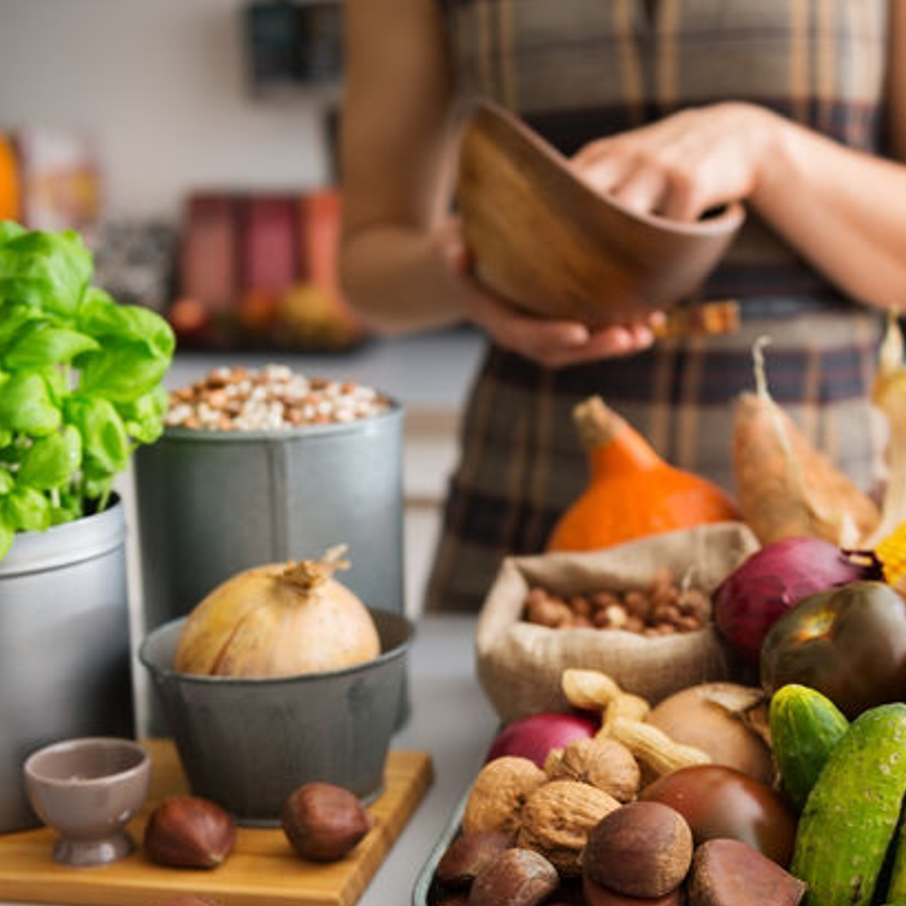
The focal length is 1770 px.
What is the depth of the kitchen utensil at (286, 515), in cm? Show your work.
Edges: (135, 516), (404, 516)
True size ≈ 14.0 cm
Size in pixels = 404 - 135 = 269 px
Depth = focal length × true size / size in pixels = 1770 × 14.0 / 269 = 92.1 cm
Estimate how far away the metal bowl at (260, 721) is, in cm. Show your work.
Edges: (151, 705), (408, 705)
True size ≈ 11.4 cm
Size in pixels = 408 - 151 = 257 px
Depth = focal length × true size / size in pixels = 1770 × 11.4 / 257 = 78.5 cm
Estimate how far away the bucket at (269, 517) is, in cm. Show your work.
Edges: (136, 516), (404, 516)
True size ≈ 14.0 cm
Size in pixels = 404 - 136 = 268 px
Depth = focal length × true size / size in pixels = 1770 × 14.0 / 268 = 92.5 cm
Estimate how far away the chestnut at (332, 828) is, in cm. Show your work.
Edges: (281, 823), (371, 823)
True size ≈ 3.6 cm
Size in pixels = 371 - 281 = 90 px
Depth = focal length × true size / size in pixels = 1770 × 3.6 / 90 = 70.8 cm
